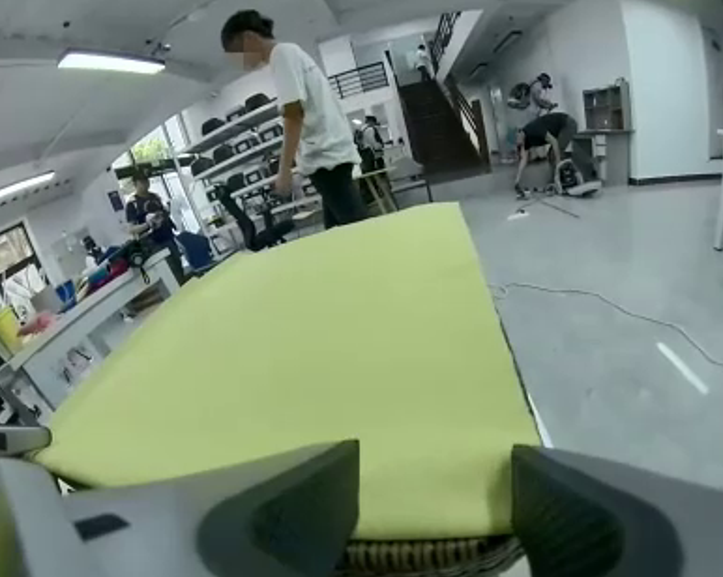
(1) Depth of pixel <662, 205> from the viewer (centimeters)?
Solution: That's 165.3 cm.
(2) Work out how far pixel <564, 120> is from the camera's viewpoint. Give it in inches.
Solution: About 96.7 in.
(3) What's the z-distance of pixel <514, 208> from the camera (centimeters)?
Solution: That's 261.3 cm.
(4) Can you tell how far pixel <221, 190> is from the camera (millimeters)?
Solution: Depth: 2952 mm.
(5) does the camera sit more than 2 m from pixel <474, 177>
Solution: Yes.
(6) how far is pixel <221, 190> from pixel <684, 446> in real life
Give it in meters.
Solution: Roughly 3.763 m in a straight line.
